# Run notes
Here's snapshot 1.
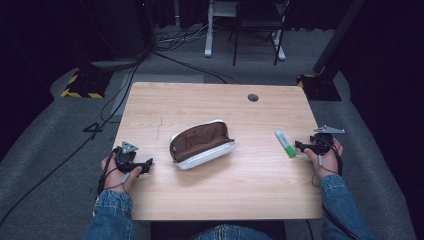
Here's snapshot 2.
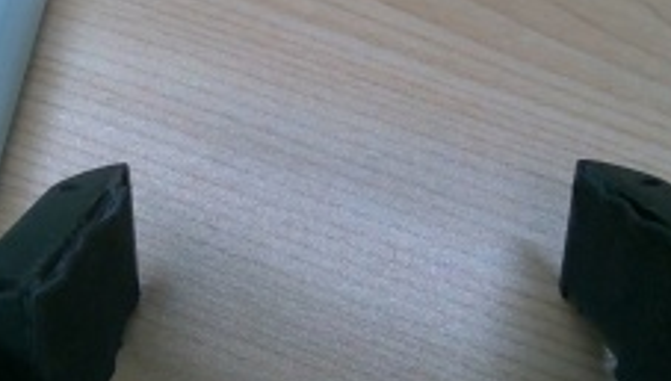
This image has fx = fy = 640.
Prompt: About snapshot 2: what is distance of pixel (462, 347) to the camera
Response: 10 cm

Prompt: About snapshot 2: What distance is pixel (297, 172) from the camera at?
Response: 12 cm

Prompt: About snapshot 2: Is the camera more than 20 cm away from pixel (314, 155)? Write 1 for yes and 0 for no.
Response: 0

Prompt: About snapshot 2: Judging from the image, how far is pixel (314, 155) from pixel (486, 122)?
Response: 3 cm

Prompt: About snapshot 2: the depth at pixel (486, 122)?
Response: 12 cm

